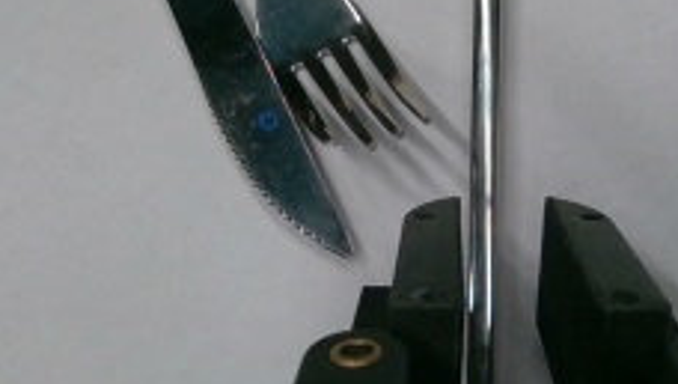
the depth at pixel 182,197? (Unit: inches) Tell me briefly.

Pixel 182,197 sits 5.5 inches from the camera.

In this picture, how far from the camera is pixel 135,245? (Unit: inches) Tell me briefly.

The z-distance from the camera to pixel 135,245 is 5.4 inches.

how far away is the rod near 486,25 from pixel 182,197
(Unit: inches) Tell me briefly.

Taking depth into account, pixel 182,197 and the rod near 486,25 are 2.9 inches apart.

